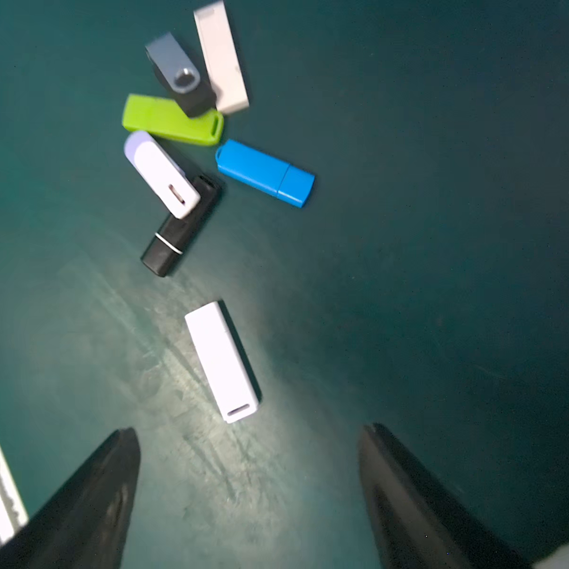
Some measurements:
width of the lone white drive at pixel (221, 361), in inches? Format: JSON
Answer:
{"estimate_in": 0.8}
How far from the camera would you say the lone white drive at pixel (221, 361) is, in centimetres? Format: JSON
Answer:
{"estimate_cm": 16.7}
